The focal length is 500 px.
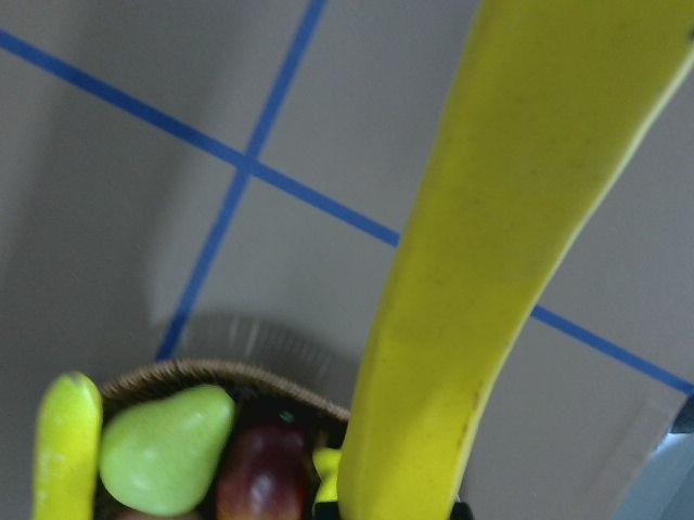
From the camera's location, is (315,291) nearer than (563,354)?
Yes

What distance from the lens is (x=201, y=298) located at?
363mm

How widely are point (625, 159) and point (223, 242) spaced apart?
296 millimetres

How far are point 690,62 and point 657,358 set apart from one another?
39.6 centimetres

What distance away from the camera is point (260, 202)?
1.155ft

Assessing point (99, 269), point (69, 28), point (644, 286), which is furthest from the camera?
point (644, 286)

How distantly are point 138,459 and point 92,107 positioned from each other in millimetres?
228

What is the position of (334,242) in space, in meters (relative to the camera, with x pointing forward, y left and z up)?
(0.363, 0.009, 0.012)

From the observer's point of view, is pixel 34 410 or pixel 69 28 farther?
pixel 34 410

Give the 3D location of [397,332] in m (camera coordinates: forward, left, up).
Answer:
(0.106, -0.011, -0.016)

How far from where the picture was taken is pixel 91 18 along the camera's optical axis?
0.32 metres

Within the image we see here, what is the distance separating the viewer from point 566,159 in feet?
0.29

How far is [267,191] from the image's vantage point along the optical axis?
35.1cm

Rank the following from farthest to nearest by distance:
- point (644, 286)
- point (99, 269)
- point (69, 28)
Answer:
point (644, 286)
point (99, 269)
point (69, 28)

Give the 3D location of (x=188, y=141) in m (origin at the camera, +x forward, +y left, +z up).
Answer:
(0.339, 0.108, 0.079)

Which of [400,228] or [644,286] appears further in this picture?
[644,286]

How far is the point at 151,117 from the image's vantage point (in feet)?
1.09

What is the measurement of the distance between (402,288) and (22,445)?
15.62 inches

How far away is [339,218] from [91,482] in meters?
0.23

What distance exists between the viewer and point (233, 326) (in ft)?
1.21

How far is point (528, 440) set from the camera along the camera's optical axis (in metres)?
0.41

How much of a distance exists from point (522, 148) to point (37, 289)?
0.36m

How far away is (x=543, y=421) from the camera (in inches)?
16.21
